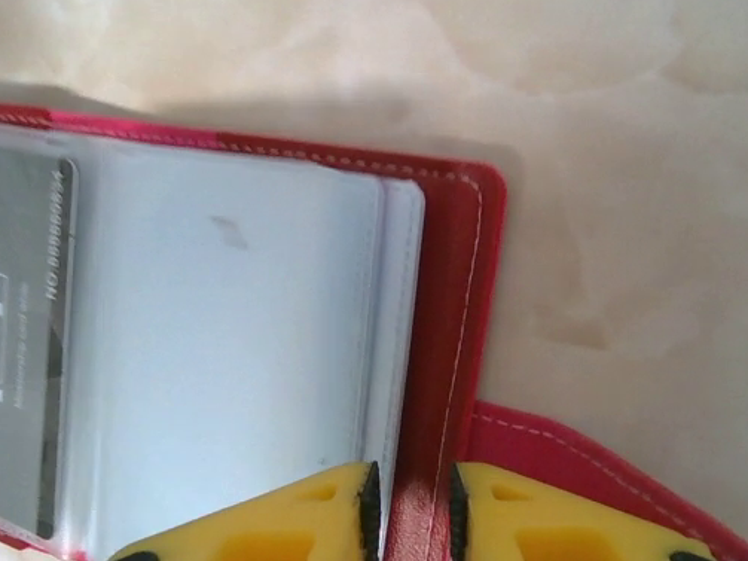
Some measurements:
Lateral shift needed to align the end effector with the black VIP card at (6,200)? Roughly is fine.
left 9 centimetres
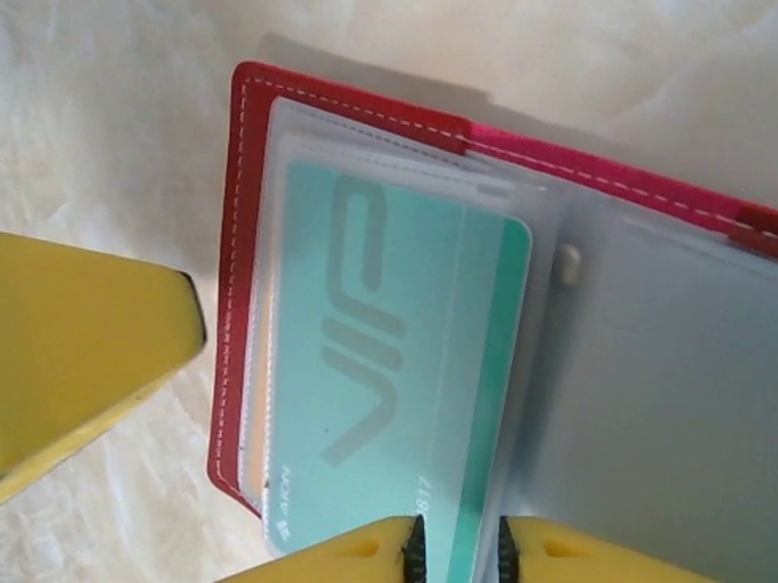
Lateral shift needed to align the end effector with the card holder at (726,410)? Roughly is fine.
right 4 centimetres
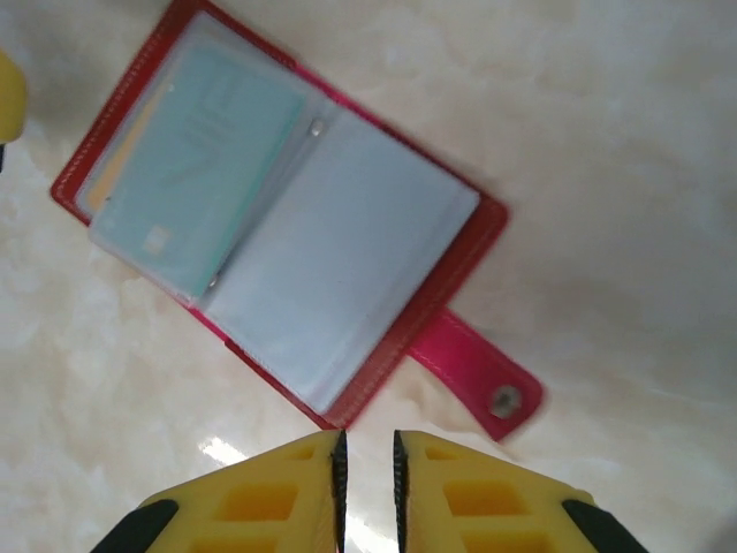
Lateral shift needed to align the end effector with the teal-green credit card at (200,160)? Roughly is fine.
left 6 centimetres
